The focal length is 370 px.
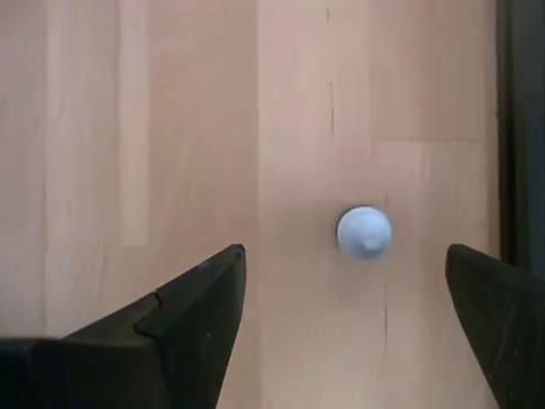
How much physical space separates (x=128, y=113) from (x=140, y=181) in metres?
0.03

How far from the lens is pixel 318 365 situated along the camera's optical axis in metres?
0.15

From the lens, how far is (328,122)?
5.95 inches

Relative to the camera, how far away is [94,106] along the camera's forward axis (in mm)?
165

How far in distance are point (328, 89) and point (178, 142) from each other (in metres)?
0.07

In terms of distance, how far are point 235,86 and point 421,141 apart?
0.08m

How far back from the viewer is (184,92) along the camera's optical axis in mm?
159

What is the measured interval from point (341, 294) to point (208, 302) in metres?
0.09

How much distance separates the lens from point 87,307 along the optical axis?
6.45 inches

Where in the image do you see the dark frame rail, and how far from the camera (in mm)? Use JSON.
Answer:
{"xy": [538, 125], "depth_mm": 129}

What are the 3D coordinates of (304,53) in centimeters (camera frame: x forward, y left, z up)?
(15.2, -1.4, 6.3)

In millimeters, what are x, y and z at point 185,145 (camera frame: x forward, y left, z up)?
(159, 36, 25)

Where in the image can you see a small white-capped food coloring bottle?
(365, 232)

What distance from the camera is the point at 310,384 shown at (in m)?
0.15

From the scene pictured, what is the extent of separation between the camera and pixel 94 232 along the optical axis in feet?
0.54

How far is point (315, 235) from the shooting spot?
15.1cm

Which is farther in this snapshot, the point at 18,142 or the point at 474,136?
the point at 18,142

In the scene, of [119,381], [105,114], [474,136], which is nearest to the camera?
[119,381]

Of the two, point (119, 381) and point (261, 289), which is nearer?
point (119, 381)
